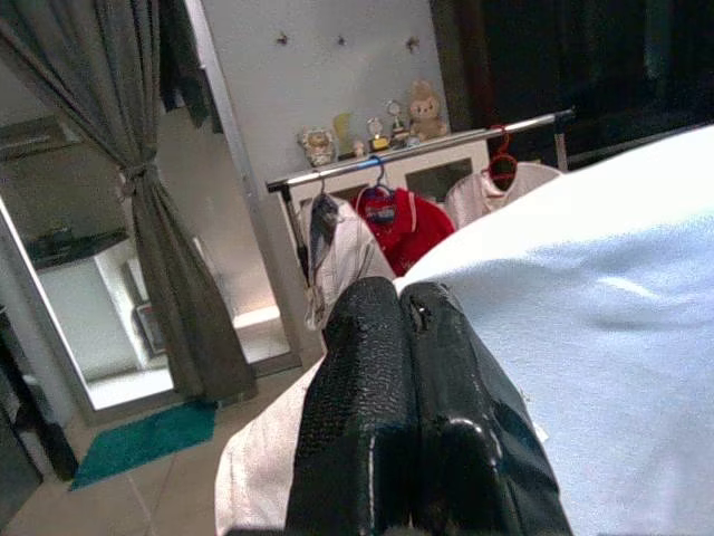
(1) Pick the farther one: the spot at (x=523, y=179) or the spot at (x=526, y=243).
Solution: the spot at (x=523, y=179)
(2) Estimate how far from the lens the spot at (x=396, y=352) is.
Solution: 6.8 cm
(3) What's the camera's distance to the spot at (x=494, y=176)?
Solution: 103.7 cm
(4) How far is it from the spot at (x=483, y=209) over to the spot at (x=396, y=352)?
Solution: 102.7 cm
